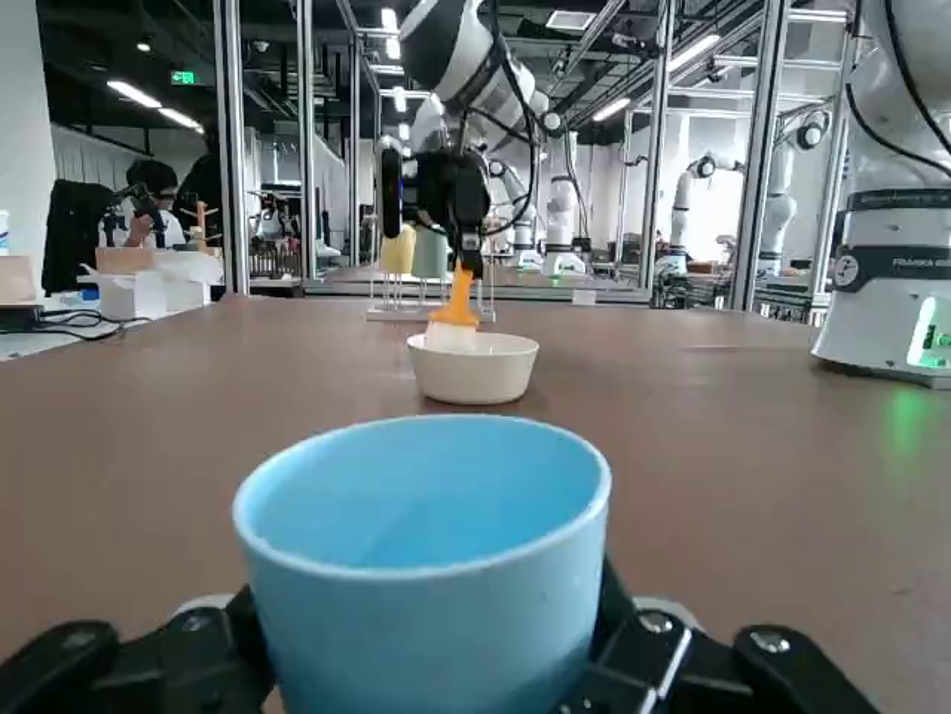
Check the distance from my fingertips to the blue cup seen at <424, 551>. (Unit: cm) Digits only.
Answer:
1.2
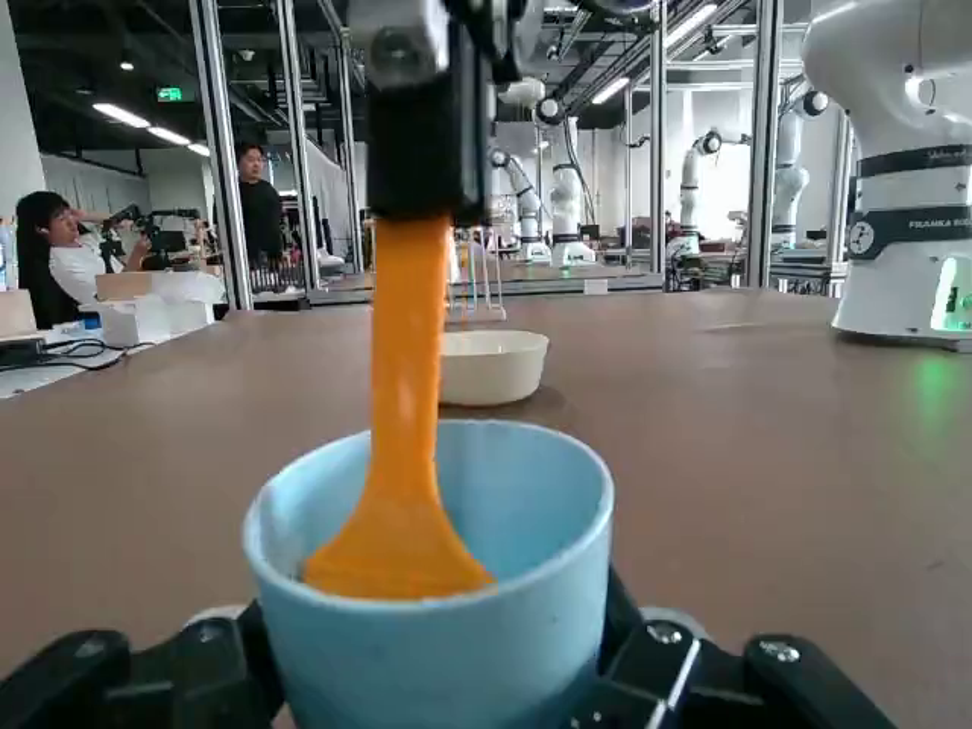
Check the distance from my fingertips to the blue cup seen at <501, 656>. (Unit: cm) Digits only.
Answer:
6.7
